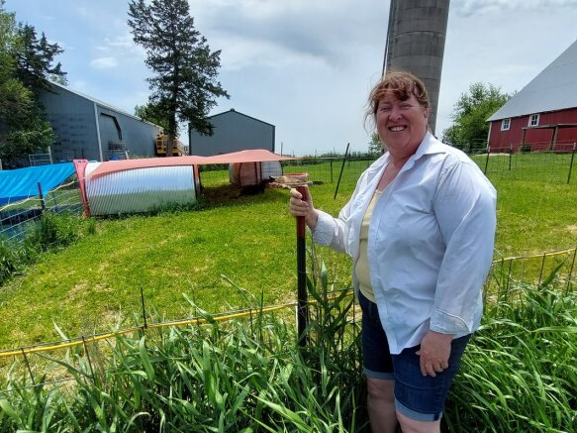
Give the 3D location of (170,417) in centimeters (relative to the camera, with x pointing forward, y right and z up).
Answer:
(152, -52, -89)

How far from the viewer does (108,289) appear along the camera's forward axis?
470 cm

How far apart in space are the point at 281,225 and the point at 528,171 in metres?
10.7

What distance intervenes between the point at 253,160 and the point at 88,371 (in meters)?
9.56

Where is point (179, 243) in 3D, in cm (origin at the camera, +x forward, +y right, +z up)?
(676, -205, -53)

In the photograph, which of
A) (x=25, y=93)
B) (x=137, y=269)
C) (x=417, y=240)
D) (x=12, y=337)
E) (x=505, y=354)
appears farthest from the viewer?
(x=25, y=93)

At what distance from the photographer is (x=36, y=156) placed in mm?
23253

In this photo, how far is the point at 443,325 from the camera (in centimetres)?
117

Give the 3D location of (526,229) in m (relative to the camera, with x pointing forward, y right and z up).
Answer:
(6.50, 4.25, -0.26)

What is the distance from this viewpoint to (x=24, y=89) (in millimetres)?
22726

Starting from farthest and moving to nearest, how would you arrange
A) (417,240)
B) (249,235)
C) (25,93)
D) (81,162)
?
(25,93) → (81,162) → (249,235) → (417,240)

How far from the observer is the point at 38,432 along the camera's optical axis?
53.4 inches

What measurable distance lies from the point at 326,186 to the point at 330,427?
12575mm

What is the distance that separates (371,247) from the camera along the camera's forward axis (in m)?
1.34

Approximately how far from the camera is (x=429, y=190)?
122 centimetres

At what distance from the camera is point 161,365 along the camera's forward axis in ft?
5.39

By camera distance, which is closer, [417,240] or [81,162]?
[417,240]

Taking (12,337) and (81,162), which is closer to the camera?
(12,337)

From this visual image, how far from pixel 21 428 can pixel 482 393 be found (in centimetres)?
198

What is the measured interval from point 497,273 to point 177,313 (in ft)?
9.85

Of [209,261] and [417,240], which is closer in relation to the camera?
[417,240]

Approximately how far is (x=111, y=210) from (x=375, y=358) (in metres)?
9.40

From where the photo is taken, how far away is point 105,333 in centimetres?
199
